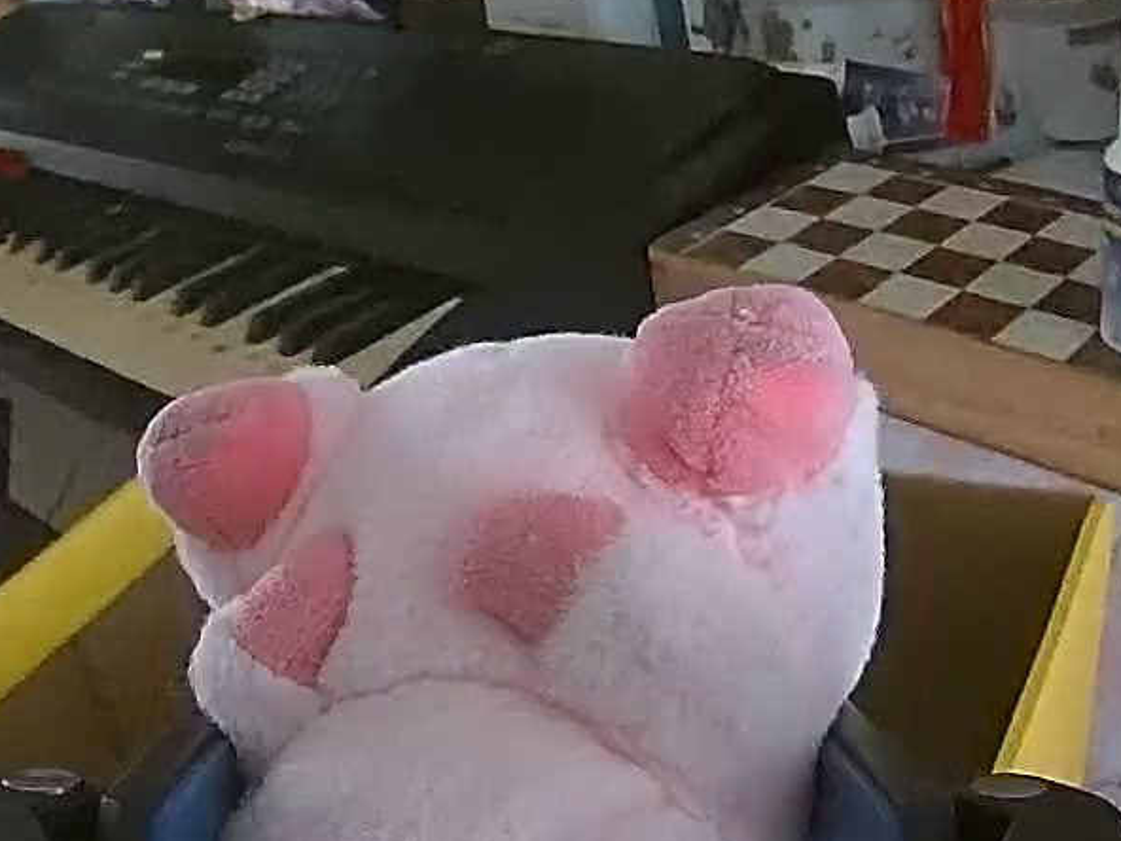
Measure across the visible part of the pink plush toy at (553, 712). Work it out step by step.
Actual size ≈ 5.5 cm
Endpoints: (231, 744), (856, 683)
Size in the image = √((856 - 231)² + (744 - 683)²) = 628 px
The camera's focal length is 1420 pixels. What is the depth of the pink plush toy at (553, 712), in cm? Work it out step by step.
Depth = focal length · actual size / size in the image = 1420 · 5.5 / 628 = 12.4 cm
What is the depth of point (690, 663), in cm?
11.2
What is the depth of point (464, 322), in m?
0.625
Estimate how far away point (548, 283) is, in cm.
62.7
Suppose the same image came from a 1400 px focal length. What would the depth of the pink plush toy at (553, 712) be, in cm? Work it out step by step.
Depth = focal length · actual size / size in the image = 1400 · 5.5 / 628 = 12.3 cm
